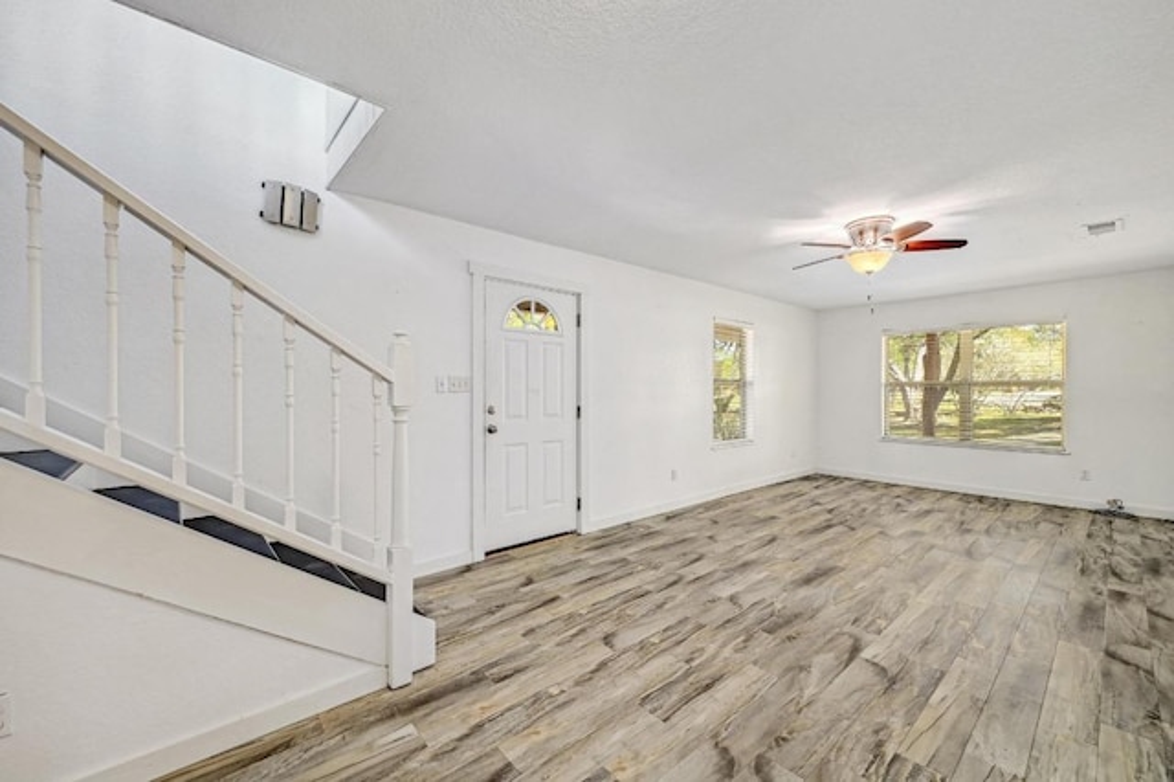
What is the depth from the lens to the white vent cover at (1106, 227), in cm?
324.2
